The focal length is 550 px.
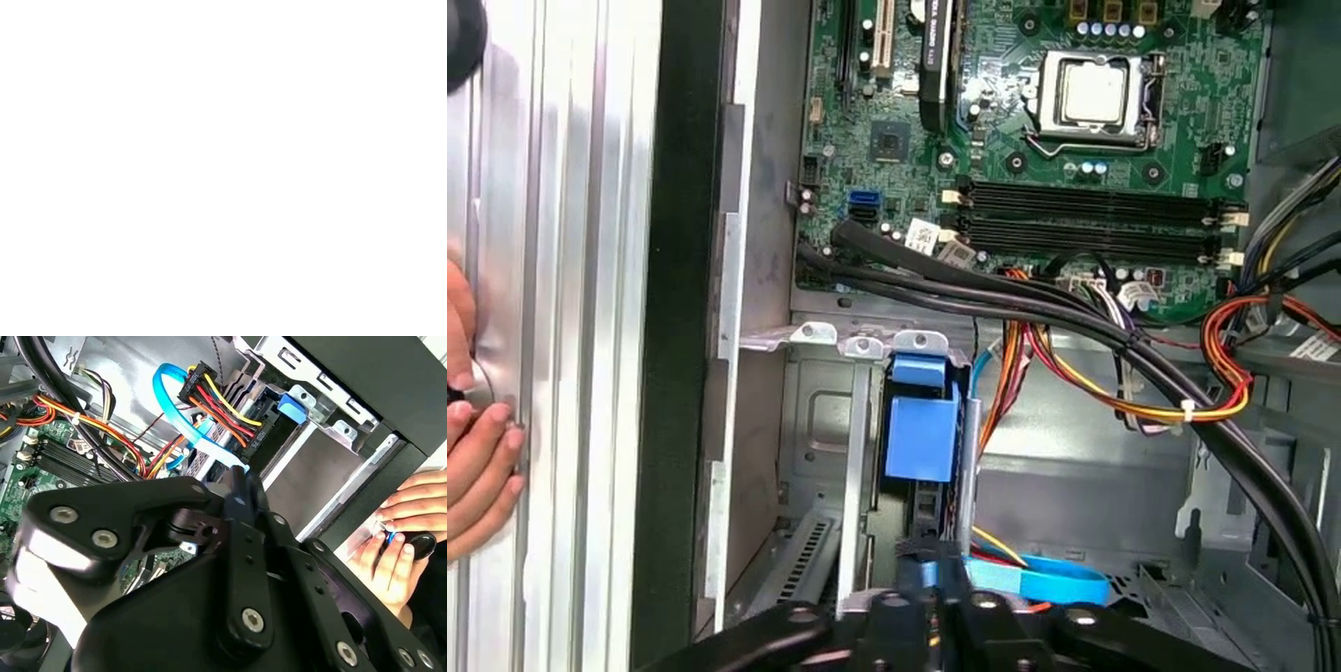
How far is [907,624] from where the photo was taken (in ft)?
0.315

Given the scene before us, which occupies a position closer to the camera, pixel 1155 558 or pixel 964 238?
pixel 964 238

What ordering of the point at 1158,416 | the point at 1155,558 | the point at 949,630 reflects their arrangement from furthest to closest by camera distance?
the point at 1155,558, the point at 1158,416, the point at 949,630

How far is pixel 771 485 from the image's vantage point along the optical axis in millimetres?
314

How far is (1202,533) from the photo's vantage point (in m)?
0.271

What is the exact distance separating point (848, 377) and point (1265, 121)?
10.84 inches

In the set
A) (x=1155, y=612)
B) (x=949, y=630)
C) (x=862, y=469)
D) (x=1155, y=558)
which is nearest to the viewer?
(x=949, y=630)

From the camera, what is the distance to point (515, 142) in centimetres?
34.3

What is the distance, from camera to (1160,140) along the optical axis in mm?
301

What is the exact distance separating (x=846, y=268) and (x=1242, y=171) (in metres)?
0.224

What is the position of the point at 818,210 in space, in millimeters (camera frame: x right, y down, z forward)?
(-43, -75, 314)

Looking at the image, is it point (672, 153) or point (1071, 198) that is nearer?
point (672, 153)

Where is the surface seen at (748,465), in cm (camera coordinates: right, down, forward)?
(-7.1, 6.0, 27.1)

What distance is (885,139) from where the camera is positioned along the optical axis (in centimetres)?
30.9

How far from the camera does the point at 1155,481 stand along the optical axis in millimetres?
329

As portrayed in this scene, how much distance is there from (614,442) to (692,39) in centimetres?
27.5

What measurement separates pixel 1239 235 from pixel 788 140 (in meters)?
0.244

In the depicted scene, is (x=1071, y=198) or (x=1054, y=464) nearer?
(x=1071, y=198)

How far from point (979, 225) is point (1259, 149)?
16.3cm

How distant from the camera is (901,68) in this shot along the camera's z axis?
0.305 meters

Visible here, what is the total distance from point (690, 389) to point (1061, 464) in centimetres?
24.1

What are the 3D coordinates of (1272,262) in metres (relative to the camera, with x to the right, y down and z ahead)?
(0.203, -0.043, 0.294)

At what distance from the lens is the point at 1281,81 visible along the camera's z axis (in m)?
0.295
